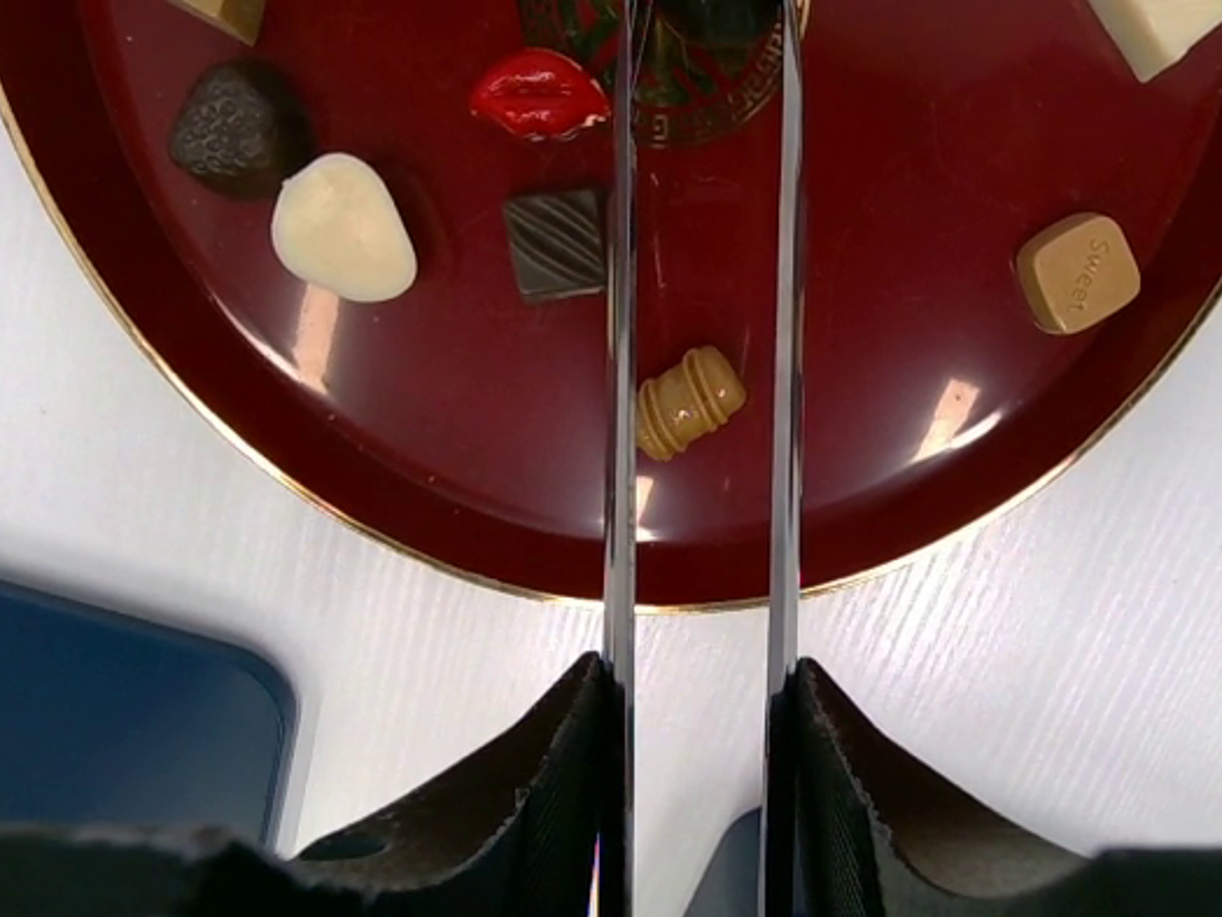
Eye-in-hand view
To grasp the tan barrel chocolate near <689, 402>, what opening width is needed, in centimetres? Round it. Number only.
2

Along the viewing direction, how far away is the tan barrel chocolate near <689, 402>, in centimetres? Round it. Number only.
23

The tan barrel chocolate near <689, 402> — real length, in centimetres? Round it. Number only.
3

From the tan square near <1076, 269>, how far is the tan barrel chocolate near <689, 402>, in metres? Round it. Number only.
0.10

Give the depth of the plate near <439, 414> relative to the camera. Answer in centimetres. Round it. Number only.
25

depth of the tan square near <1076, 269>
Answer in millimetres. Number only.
227

